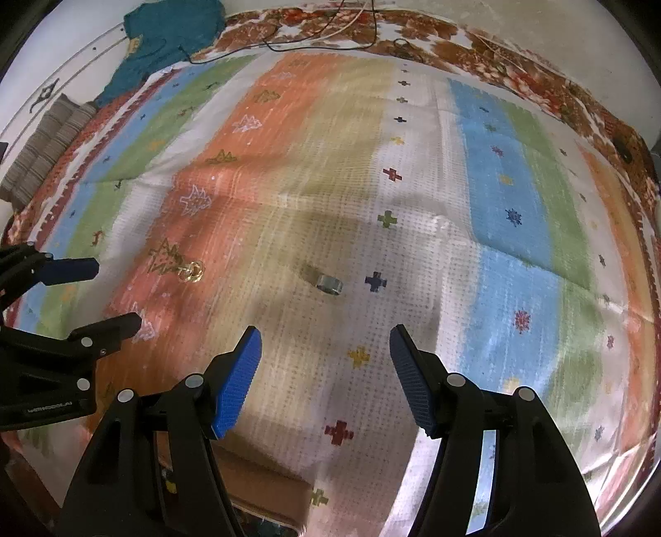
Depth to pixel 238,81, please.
I'd estimate 32.4 cm.
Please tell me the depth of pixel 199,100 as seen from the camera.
Roughly 31.2 cm from the viewpoint.
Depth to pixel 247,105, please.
It's about 29.1 cm away.
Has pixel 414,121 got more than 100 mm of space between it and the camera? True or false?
true
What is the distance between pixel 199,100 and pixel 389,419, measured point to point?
Just about 49.2 cm.
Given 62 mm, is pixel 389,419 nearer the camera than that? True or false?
false
